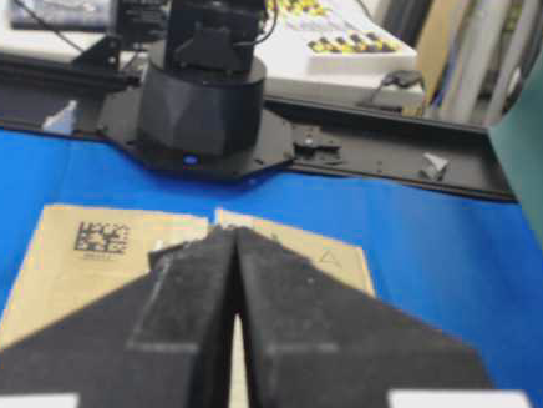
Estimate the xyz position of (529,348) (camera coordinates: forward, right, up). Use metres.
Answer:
(0.650, 0.205, -0.115)

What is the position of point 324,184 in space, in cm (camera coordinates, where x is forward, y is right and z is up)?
(83.6, 5.4, 2.0)

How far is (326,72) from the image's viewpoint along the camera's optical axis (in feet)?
3.875

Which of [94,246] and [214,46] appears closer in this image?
[94,246]

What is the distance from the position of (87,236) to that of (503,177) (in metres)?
0.589

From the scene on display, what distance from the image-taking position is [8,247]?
25.29 inches

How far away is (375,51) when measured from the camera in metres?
1.232

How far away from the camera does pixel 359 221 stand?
2.559 feet

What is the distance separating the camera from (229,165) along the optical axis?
0.787 meters

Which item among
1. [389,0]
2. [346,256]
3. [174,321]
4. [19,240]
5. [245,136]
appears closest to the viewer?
[174,321]

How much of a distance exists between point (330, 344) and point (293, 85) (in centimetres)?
106.2

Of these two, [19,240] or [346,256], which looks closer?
[346,256]

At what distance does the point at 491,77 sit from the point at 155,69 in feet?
7.097

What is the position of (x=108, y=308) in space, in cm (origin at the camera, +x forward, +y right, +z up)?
(11.2, -2.3, -1.5)

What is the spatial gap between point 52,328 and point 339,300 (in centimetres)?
4.0

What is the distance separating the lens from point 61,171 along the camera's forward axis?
30.13 inches

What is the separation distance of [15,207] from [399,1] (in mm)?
1851

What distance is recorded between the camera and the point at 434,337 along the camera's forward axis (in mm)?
103

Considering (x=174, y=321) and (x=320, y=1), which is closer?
(x=174, y=321)

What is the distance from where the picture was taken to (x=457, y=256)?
0.756 meters

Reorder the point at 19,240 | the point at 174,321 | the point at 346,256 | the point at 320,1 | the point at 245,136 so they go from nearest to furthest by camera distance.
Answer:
the point at 174,321 < the point at 346,256 < the point at 19,240 < the point at 245,136 < the point at 320,1

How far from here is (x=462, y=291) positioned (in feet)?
2.316

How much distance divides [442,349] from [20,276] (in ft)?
1.234
